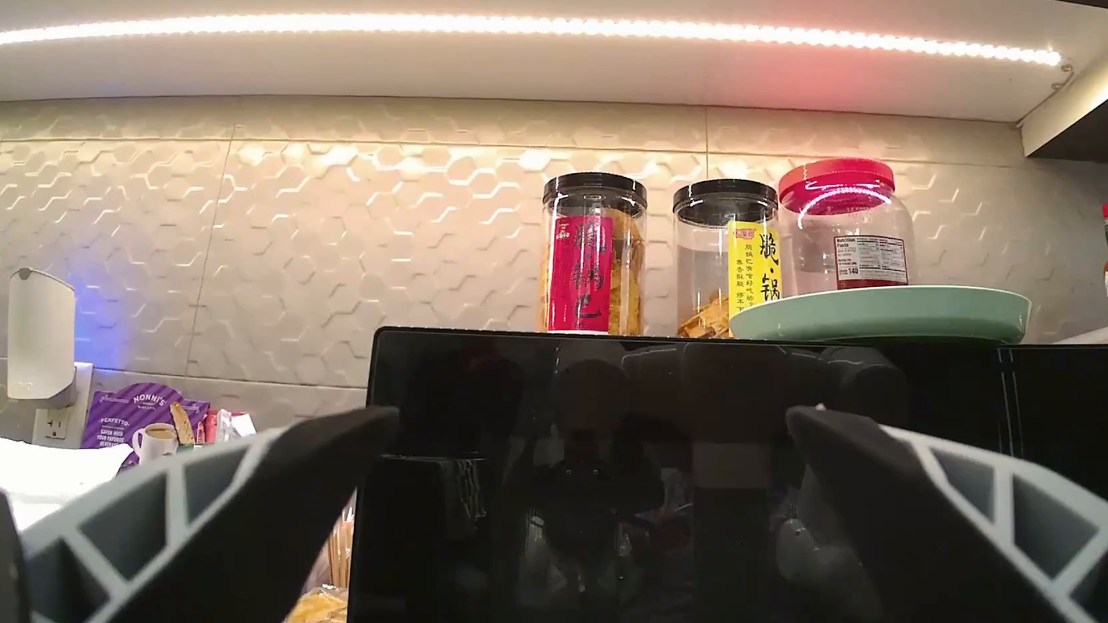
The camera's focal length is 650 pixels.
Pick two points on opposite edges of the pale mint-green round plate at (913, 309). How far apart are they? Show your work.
Real span ≈ 16.0 cm
Edges: (737, 313), (1029, 314)
Span in pixels = √((1029 - 737)² + (314 - 313)²) = 292 px
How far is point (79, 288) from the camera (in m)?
0.745
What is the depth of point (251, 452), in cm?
8.3
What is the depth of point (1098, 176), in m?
0.795
